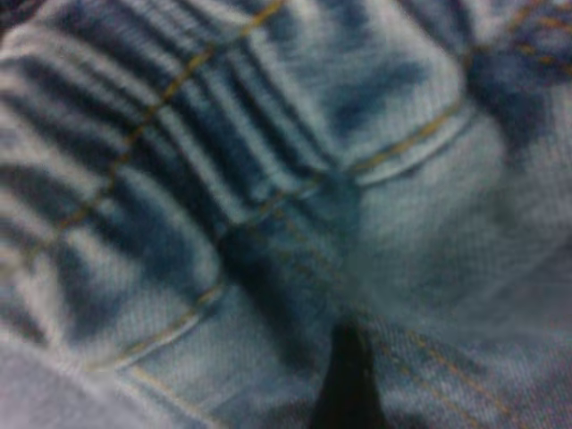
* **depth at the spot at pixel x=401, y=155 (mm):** 132
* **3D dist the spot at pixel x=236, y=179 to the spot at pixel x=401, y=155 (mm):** 42
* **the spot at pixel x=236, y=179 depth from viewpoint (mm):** 139
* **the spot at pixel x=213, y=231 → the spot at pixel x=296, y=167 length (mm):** 28
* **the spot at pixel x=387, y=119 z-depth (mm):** 132
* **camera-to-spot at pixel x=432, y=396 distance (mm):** 132
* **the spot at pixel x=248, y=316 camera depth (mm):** 143
